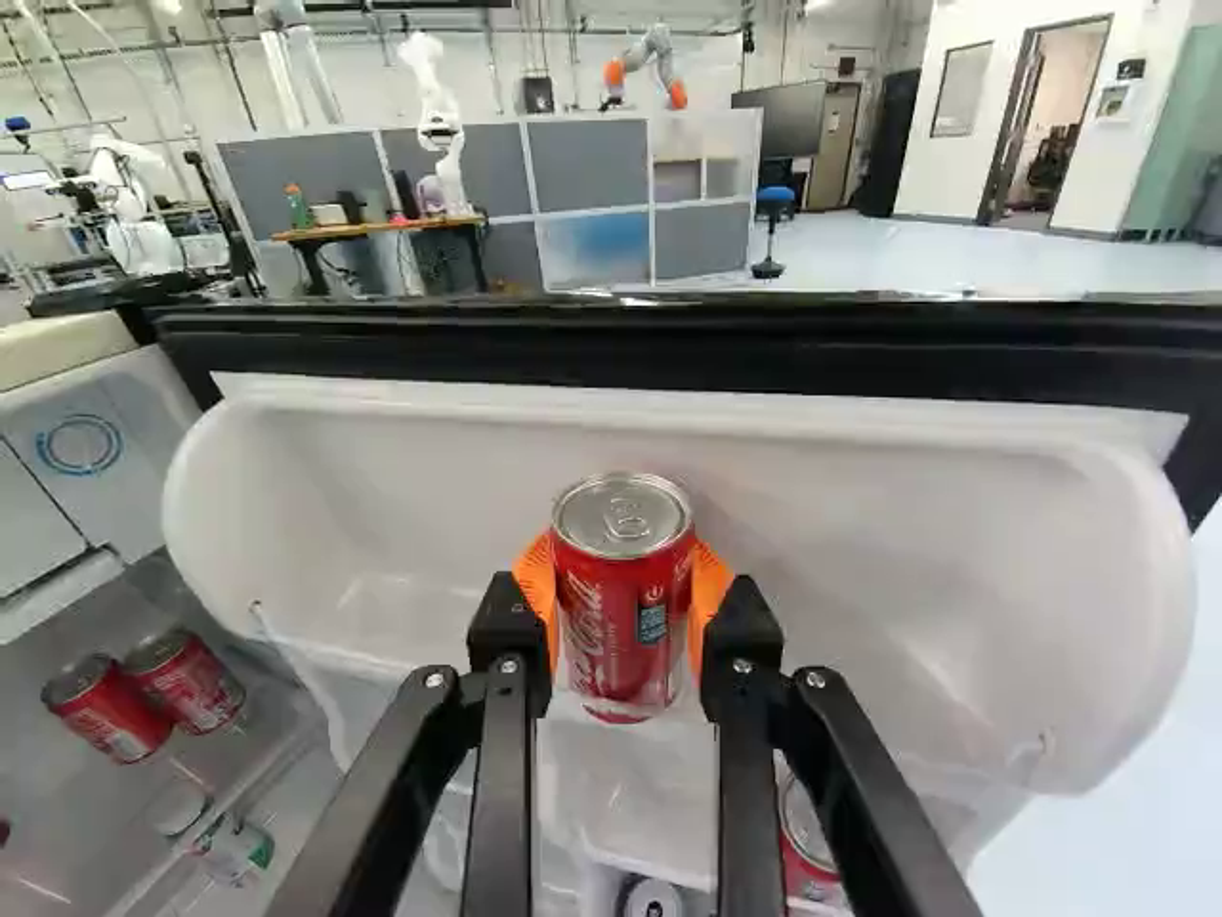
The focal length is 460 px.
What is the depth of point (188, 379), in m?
0.237
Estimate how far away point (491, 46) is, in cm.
640.6
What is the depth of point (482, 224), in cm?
272.4
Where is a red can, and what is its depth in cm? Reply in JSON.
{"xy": [623, 610], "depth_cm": 16.8}
